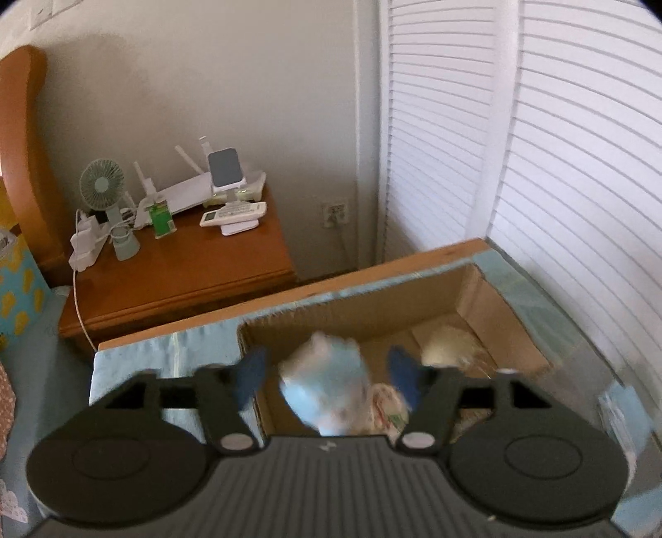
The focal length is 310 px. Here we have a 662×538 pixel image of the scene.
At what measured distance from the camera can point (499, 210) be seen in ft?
1.344

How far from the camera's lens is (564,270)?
1.019 feet

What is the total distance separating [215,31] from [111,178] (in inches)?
16.24

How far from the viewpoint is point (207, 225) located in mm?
566

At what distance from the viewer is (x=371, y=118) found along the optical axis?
0.751 m

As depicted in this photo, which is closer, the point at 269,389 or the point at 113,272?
the point at 269,389

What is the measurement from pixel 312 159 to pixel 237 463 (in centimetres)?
83.2

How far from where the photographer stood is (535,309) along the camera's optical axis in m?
0.311

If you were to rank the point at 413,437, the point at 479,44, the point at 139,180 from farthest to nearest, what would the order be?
the point at 139,180, the point at 479,44, the point at 413,437

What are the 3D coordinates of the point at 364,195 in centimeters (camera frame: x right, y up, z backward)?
(11.4, 25.3, -91.0)

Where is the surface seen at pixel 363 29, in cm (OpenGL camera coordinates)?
(9.3, 62.2, -58.2)

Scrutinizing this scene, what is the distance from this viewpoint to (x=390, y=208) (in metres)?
0.867

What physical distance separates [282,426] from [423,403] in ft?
0.638

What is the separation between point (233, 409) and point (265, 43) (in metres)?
0.777

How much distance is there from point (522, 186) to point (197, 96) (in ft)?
2.288

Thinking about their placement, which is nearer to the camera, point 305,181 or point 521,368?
point 521,368

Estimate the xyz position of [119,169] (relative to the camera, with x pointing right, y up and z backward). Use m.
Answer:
(-0.394, 0.207, -0.464)

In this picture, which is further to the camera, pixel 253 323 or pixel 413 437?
pixel 253 323

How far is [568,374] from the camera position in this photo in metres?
0.239

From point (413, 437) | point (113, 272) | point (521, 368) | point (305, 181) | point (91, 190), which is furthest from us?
point (305, 181)

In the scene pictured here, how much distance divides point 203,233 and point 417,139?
50.5cm

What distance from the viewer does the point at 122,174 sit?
470mm

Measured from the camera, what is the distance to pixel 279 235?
56.1cm
